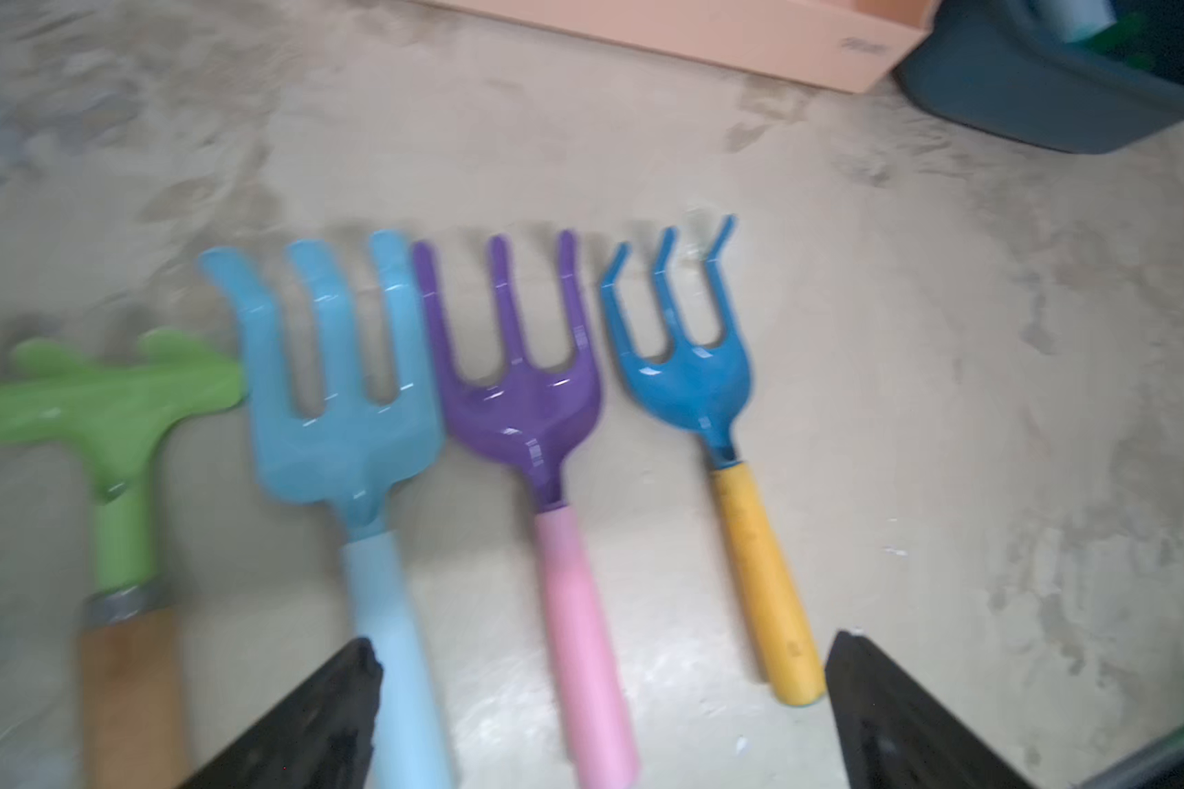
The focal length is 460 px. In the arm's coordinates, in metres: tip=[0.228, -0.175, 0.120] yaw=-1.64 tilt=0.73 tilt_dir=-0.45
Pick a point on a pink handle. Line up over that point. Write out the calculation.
Pink handle: pixel (598, 726)
Going straight down, the gripper lands at: (534, 580)
Gap right in the image ≈ 0.022 m
Gap up in the image ≈ -0.047 m
Image right, in the arm's axes = (cos(yaw), sin(yaw)) = (cos(-1.64), sin(-1.64)) = (-0.069, -0.998)
Image up, in the arm's axes = (-sin(yaw), cos(yaw)) = (0.998, -0.069)
Move = gap right · image right + gap up · image up = 0.022 · (-0.069, -0.998) + (-0.047) · (0.998, -0.069) = (-0.048, -0.019) m
New position = tip + move = (0.228, -0.175) + (-0.048, -0.019) = (0.180, -0.194) m
Distance to move = √((-0.048)² + (-0.019)²) = 0.052 m
Lined up before moving (within 0.02 m)? 0.052 ≥ 0.02, so no
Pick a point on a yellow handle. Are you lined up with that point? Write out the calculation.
Yellow handle: pixel (772, 605)
Going straight down, the gripper lands at: (534, 580)
Gap right in the image ≈ 0.102 m
Gap up in the image ≈ -0.013 m
Image right, in the arm's axes = (cos(yaw), sin(yaw)) = (cos(-1.64), sin(-1.64)) = (-0.069, -0.998)
Image up, in the arm's axes = (-sin(yaw), cos(yaw)) = (0.998, -0.069)
Move = gap right · image right + gap up · image up = 0.102 · (-0.069, -0.998) + (-0.013) · (0.998, -0.069) = (-0.020, -0.101) m
New position = tip + move = (0.228, -0.175) + (-0.020, -0.101) = (0.208, -0.276) m
Distance to move = √((-0.020)² + (-0.101)²) = 0.103 m
Lined up (within 0.02 m)? 0.103 ≥ 0.02, so no
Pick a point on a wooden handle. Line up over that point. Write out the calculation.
Wooden handle: pixel (135, 740)
Going straight down, the gripper lands at: (534, 580)
Gap right in the image ≈ -0.118 m
Gap up in the image ≈ -0.033 m
Image right, in the arm's axes = (cos(yaw), sin(yaw)) = (cos(-1.64), sin(-1.64)) = (-0.069, -0.998)
Image up, in the arm's axes = (-sin(yaw), cos(yaw)) = (0.998, -0.069)
Move = gap right · image right + gap up · image up = -0.118 · (-0.069, -0.998) + (-0.033) · (0.998, -0.069) = (-0.025, 0.120) m
New position = tip + move = (0.228, -0.175) + (-0.025, 0.120) = (0.203, -0.055) m
Distance to move = √((-0.025)² + 0.120²) = 0.123 m
Lined up before moving (within 0.02 m)? 0.123 ≥ 0.02, so no
